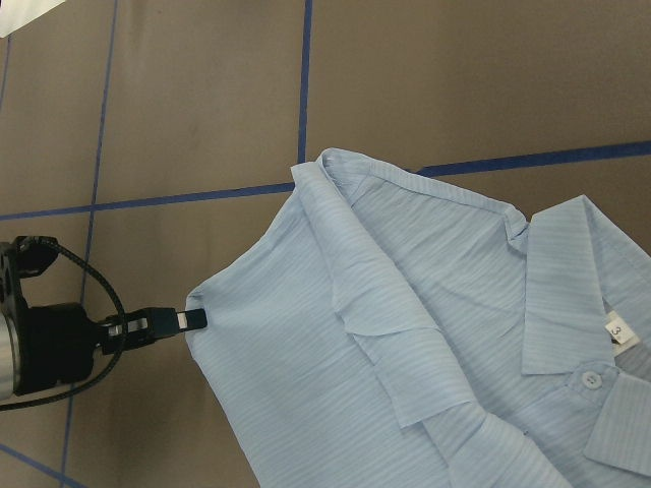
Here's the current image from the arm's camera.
Seen from the camera, the surface at <289, 176> lies at a depth of 0.506 m.
In the real scene, the surface at <497, 109> and the surface at <105, 324> are separated by 0.390 m, point to point.
Measured in 3D, the distance from the surface at <607, 46> to the surface at <268, 103> is 0.335 m.
The surface at <268, 103> is at a depth of 0.538 m.
The surface at <238, 77> has a depth from the camera of 0.570 m.
